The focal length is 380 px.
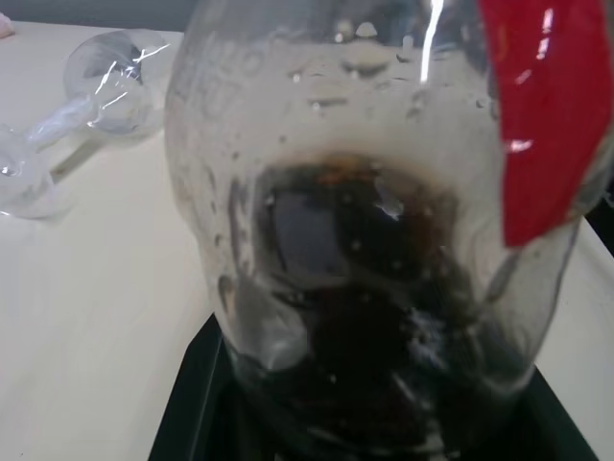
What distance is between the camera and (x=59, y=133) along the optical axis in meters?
0.238

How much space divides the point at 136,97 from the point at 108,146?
0.043 m

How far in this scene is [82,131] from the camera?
0.300m

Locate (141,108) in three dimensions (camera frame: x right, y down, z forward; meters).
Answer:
(-0.126, -0.095, 0.288)

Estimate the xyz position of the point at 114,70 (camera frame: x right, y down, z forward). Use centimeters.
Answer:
(-13.9, -11.8, 27.4)

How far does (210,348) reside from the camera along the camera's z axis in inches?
2.72

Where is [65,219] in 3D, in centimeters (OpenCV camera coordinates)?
(-14.1, -0.8, 22.2)

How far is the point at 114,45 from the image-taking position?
279 mm

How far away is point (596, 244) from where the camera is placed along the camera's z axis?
19.3 cm

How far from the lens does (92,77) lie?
0.877ft

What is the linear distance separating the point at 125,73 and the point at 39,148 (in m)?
0.086

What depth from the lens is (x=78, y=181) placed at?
25.1 centimetres

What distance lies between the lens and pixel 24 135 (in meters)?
0.222

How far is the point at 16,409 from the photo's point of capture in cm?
14.0
